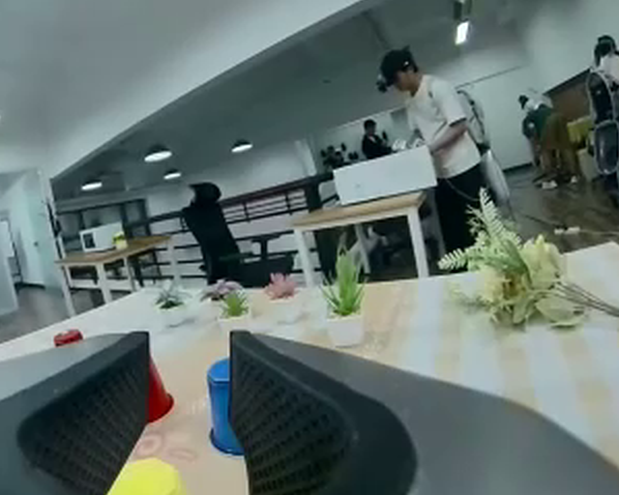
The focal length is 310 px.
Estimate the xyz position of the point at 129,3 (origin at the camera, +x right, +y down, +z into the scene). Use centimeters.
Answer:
(-190.2, -285.8, 249.8)

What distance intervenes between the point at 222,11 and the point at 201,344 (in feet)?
9.92

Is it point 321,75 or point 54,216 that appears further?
point 321,75

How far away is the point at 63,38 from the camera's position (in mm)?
2545

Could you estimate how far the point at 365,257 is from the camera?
3.15 m

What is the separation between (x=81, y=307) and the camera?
10.661 feet

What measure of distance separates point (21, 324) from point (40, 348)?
3866 mm

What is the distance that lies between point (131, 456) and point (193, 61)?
3.25 meters

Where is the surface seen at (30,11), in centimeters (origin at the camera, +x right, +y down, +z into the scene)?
(-289.6, -259.1, 184.3)

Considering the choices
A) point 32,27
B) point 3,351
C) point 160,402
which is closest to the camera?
point 160,402

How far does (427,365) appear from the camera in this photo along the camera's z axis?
0.38m

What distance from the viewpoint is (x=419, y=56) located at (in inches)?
224.06

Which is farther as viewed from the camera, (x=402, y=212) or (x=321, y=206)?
(x=321, y=206)

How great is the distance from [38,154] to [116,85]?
2.42 metres

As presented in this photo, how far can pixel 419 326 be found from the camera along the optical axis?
47.7 centimetres

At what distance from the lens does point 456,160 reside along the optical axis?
2.09 m

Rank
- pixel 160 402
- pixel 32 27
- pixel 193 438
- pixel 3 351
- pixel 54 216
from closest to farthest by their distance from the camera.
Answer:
1. pixel 193 438
2. pixel 160 402
3. pixel 3 351
4. pixel 32 27
5. pixel 54 216

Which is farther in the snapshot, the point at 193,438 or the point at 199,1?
the point at 199,1

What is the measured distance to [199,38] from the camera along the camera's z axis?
250.2 centimetres

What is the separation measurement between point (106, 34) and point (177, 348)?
14.433 feet

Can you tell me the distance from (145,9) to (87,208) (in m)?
3.75

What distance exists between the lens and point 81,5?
2179mm

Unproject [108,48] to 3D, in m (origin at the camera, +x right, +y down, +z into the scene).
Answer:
(-2.474, -2.600, 2.937)
